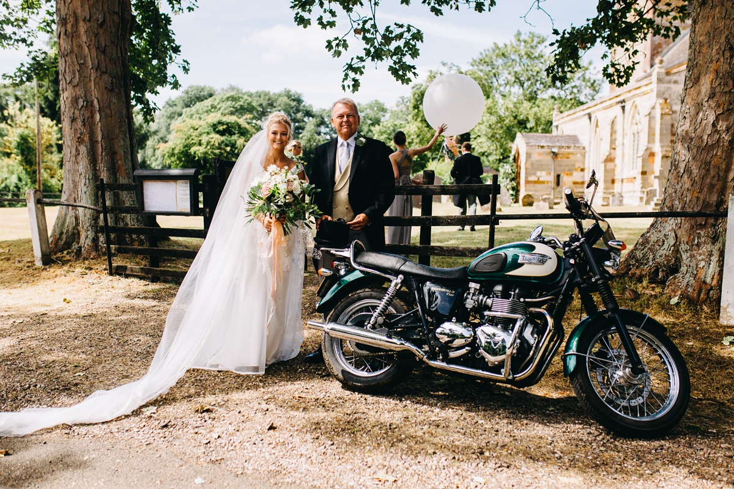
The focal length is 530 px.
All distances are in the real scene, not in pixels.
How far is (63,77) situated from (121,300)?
4.76 metres

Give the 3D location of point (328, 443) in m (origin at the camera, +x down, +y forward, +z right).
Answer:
(1.21, 3.21, -0.23)

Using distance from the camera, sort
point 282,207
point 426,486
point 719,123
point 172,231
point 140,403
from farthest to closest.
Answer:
point 172,231, point 719,123, point 282,207, point 140,403, point 426,486

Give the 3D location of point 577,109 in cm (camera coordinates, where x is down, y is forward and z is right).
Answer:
(-1079, 4203, 1678)

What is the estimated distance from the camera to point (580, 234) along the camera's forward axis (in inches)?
140

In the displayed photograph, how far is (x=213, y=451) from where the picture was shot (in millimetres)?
3125

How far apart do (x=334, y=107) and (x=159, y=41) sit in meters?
10.9

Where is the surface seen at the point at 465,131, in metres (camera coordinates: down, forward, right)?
(-2.14, 9.93, 1.86)

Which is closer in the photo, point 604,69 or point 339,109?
point 339,109

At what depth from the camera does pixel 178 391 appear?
4039 mm

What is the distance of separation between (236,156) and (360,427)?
48808mm

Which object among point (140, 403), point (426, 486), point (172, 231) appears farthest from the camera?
point (172, 231)

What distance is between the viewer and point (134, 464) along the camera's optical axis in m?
2.95

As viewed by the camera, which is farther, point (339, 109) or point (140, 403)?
point (339, 109)

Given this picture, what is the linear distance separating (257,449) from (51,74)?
16213 mm

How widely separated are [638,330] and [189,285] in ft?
12.0

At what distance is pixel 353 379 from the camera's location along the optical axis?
4.03 meters

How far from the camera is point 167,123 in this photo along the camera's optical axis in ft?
245

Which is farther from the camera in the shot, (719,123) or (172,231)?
(172,231)

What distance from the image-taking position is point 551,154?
36594 mm

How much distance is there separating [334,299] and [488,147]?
152ft

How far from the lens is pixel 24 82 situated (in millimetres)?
15188

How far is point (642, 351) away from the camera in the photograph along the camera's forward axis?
3594 mm
